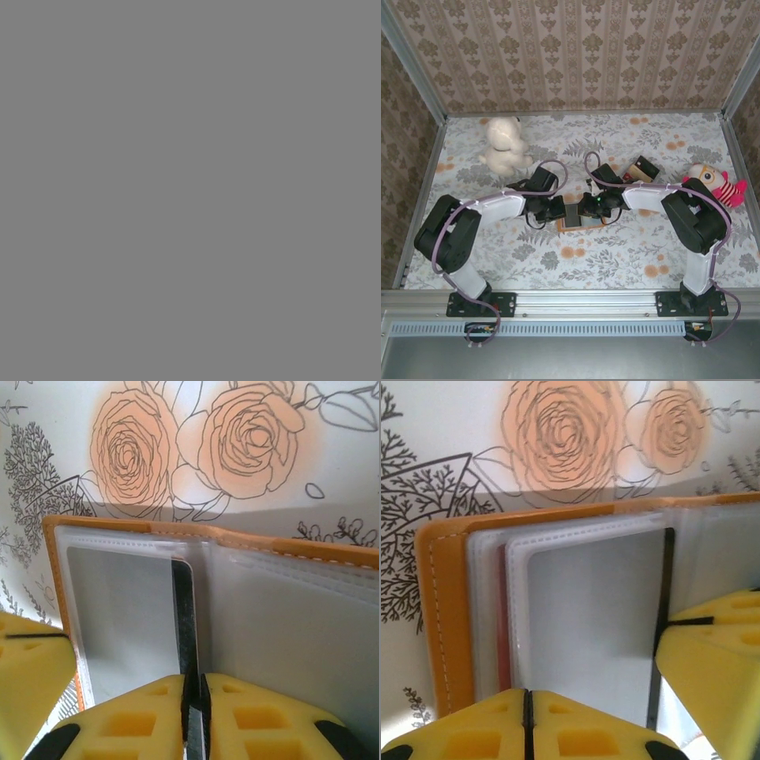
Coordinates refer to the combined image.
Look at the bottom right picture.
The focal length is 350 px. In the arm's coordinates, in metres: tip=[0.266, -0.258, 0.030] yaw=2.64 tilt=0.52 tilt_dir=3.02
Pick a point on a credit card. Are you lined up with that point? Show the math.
Credit card: pixel (502, 623)
Going straight down, the gripper lands at: (518, 694)
Gap right in the picture ~ -0.004 m
Gap up in the picture ~ 0.023 m
Picture right, in the arm's axes = (cos(yaw), sin(yaw)) = (cos(2.64), sin(2.64)) = (-0.877, 0.481)
Picture up, in the arm's axes = (-sin(yaw), cos(yaw)) = (-0.481, -0.877)
Move = gap right * picture right + gap up * picture up = -0.004 * (-0.877, 0.481) + 0.023 * (-0.481, -0.877) = (-0.008, -0.022) m
Target = tip + move = (0.266, -0.258) + (-0.008, -0.022) = (0.258, -0.280) m
Length of the move = sqrt((-0.008)**2 + (-0.022)**2) = 0.023 m
Lined up (within 0.02 m)? 0.023 >= 0.02, so no
